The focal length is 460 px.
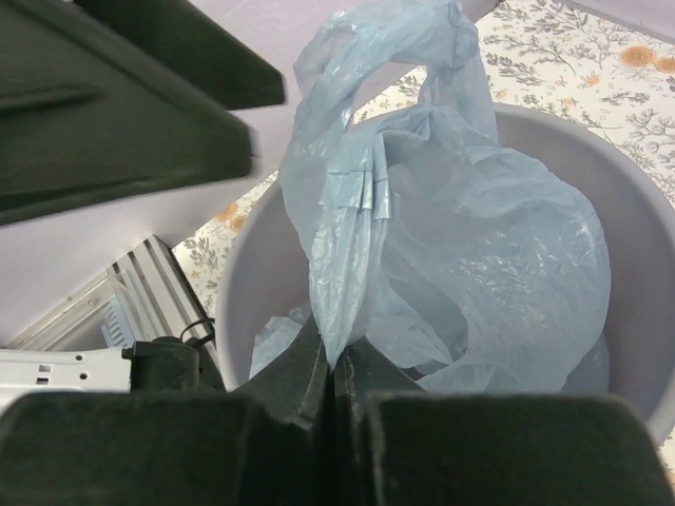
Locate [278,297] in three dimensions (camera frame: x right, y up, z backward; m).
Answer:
(-0.038, -0.030, -0.301)

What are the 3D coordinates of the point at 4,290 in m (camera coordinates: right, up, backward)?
(-0.462, -0.052, -0.624)

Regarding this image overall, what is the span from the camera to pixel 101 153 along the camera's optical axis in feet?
0.329

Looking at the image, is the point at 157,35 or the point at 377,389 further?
the point at 157,35

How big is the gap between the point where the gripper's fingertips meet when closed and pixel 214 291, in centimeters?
49.7

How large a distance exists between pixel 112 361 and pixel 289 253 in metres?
0.214

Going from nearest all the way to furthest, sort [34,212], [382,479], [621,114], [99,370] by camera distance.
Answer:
[382,479]
[34,212]
[99,370]
[621,114]

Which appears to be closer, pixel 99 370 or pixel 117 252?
pixel 99 370

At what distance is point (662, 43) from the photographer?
60.5 cm

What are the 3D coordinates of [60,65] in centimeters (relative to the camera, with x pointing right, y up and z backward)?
(-5.6, 3.8, -9.2)

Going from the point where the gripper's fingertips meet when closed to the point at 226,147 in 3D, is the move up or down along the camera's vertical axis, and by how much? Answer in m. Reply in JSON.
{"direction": "up", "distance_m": 0.044}

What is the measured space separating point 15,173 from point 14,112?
0.045 ft

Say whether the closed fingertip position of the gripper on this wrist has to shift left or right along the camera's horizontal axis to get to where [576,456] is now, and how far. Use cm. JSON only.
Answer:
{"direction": "right", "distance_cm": 1.7}

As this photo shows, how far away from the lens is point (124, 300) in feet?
2.140

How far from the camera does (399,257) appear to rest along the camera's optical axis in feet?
0.561

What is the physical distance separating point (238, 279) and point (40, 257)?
497 millimetres

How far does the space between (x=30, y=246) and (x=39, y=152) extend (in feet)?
2.023

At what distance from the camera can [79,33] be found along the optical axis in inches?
3.50

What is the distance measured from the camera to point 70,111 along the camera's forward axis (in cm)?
9.6

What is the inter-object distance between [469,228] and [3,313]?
28.23 inches

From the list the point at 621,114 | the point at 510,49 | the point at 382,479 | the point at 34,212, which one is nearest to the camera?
the point at 382,479

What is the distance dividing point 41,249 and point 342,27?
2.113 ft

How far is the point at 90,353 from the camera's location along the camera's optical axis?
0.397 meters

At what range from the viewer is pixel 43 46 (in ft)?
0.295

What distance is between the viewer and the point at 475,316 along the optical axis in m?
0.172

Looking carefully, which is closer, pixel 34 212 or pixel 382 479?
pixel 382 479

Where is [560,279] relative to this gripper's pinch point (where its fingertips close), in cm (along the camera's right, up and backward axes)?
(8.6, 1.0, -2.3)
